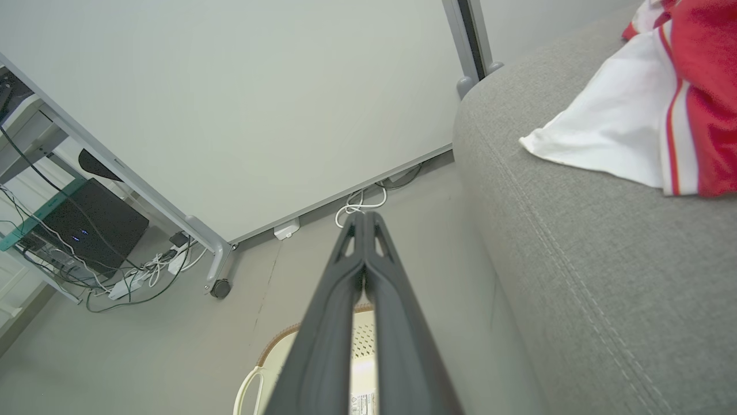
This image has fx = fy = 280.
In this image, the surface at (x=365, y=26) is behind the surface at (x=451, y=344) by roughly 0.098 metres.
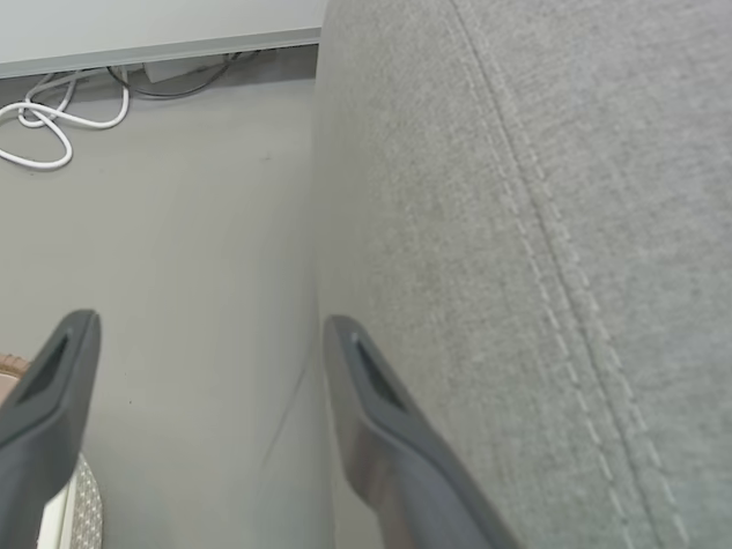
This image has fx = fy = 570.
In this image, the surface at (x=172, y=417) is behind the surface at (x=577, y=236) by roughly 0.306 metres.
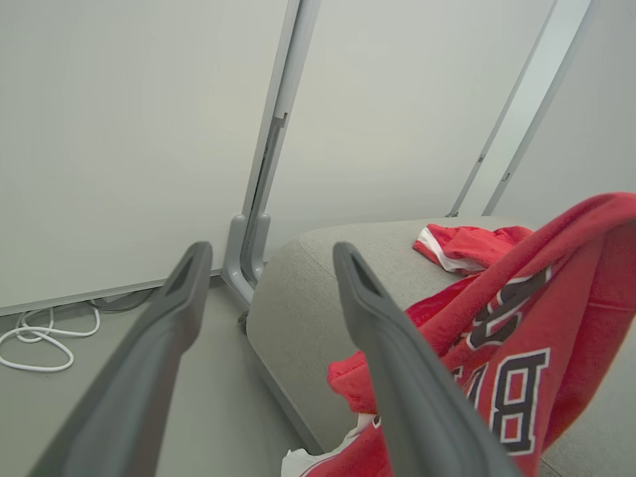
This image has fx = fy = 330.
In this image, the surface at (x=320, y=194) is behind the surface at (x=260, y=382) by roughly 0.270 metres.
